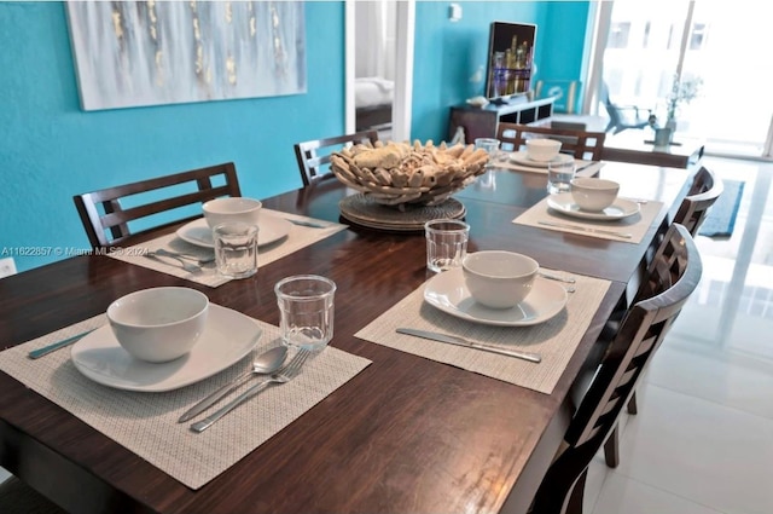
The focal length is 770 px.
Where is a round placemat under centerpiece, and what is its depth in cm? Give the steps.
Location: (395, 215)
Opposite edges: (341, 212), (464, 214)
Apparent size = √((464 - 341)² + (214 - 212)²) = 123 px
True size ≈ 29.2 cm
Depth = focal length · true size / apparent size = 770 · 29.2 / 123 = 182.8 cm
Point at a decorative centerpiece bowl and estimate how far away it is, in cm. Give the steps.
Location: (408, 171)
Opposite edges: (332, 171), (484, 171)
Apparent size = 484 - 332 = 152 px
True size ≈ 35.5 cm
Depth = focal length · true size / apparent size = 770 · 35.5 / 152 = 179.8 cm
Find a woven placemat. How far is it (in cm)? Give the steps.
Location: (515, 338)
Opposite edges: (355, 335), (582, 335)
Apparent size = 582 - 355 = 227 px
True size ≈ 36.8 cm
Depth = focal length · true size / apparent size = 770 · 36.8 / 227 = 124.8 cm
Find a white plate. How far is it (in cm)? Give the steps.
Location: (176, 371)
Opposite edges: (77, 369), (259, 338)
Apparent size = √((259 - 77)² + (369 - 338)²) = 185 px
True size ≈ 26.9 cm
Depth = focal length · true size / apparent size = 770 · 26.9 / 185 = 112.0 cm
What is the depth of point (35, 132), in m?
2.543
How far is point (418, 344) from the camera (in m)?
1.218
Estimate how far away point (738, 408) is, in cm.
228.9
